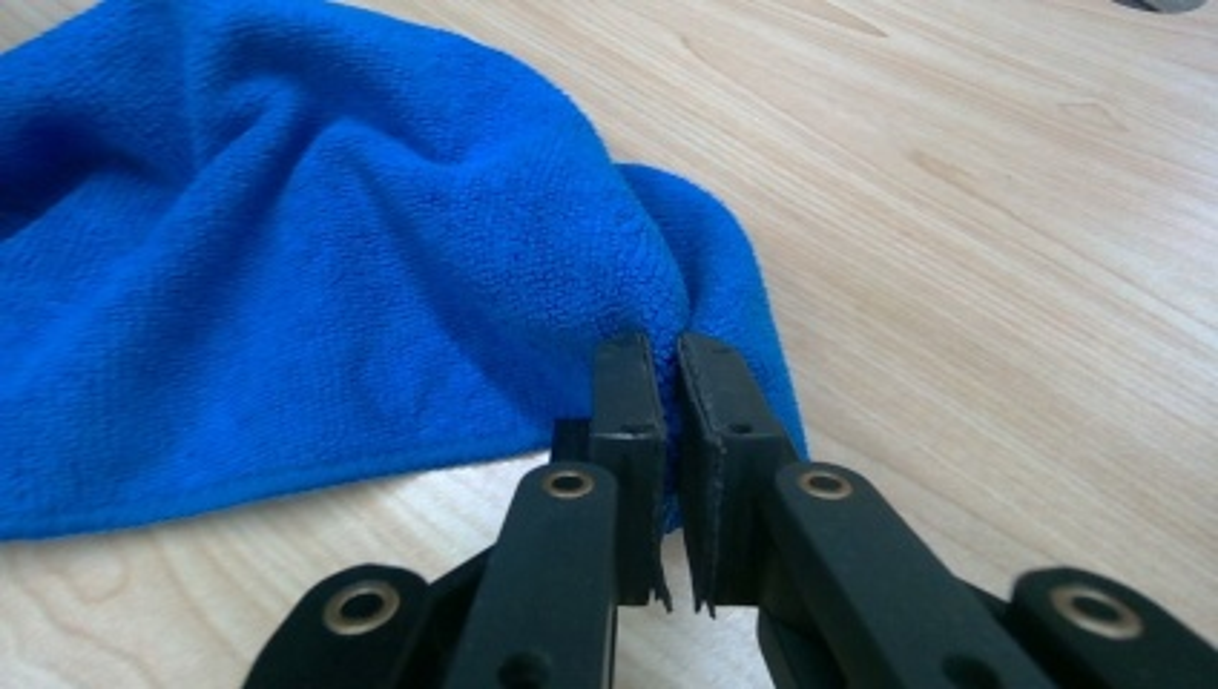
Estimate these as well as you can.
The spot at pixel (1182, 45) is 0 centimeters above the table.
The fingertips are 4 centimeters off the table.
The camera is 14 centimeters above the table.
